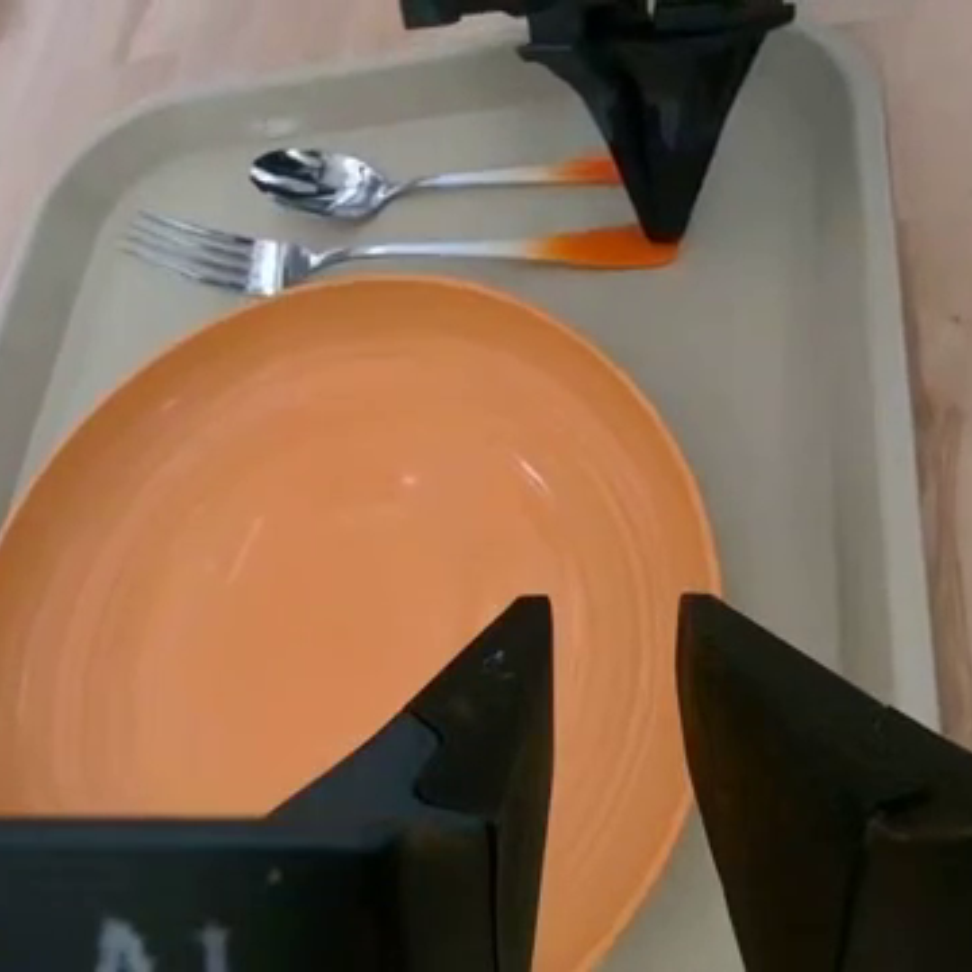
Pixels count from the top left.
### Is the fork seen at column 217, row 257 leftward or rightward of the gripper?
left

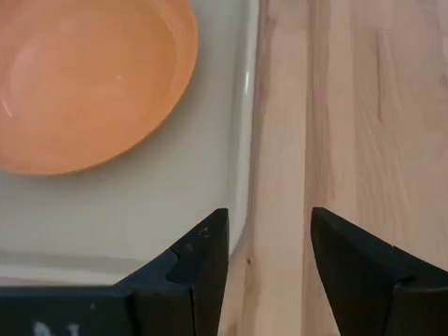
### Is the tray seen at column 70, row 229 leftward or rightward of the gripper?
left

